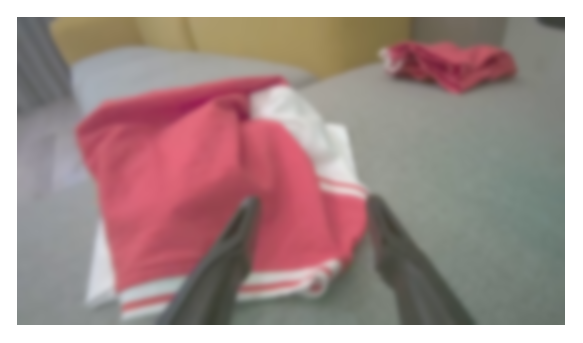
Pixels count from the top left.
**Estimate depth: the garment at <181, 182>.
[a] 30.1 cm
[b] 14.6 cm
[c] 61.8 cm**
[b]

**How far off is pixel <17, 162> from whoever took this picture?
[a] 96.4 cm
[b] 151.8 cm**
[b]

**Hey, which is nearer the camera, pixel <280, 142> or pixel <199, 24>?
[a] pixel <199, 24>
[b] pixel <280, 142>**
[b]

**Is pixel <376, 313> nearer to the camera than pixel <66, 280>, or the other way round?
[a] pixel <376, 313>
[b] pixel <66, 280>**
[a]

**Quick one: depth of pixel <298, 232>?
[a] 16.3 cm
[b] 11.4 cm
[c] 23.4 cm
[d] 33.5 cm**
[a]

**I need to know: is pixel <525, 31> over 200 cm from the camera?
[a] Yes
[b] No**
[b]

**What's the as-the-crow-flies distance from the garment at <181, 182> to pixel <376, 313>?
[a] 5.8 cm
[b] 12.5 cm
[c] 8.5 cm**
[b]

